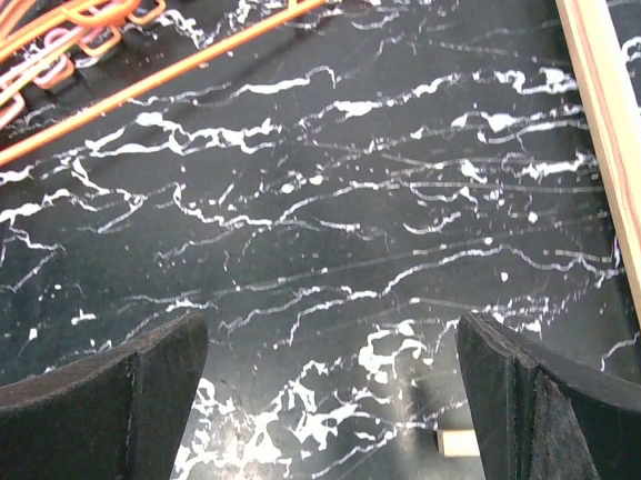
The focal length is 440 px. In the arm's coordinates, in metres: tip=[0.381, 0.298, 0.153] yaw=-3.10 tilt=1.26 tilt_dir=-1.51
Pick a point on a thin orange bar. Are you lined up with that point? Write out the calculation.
Thin orange bar: at (42, 136)
Spot straight below the gripper: (349, 375)
Error right in the picture ≈ -0.216 m
Error up in the picture ≈ 0.164 m
Picture right, in the arm's axes = (cos(yaw), sin(yaw)) = (cos(-3.10), sin(-3.10)) = (-0.999, -0.042)
Picture up, in the arm's axes = (-sin(yaw), cos(yaw)) = (0.042, -0.999)
Move = error right × picture right + error up × picture up = -0.216 × (-0.999, -0.042) + 0.164 × (0.042, -0.999) = (0.223, -0.155) m
New position = tip + move = (0.381, 0.298) + (0.223, -0.155) = (0.604, 0.143) m
Distance to move = √(0.223² + (-0.155)²) = 0.272 m
Lined up (within 0.02 m)? 0.272 ≥ 0.02, so no
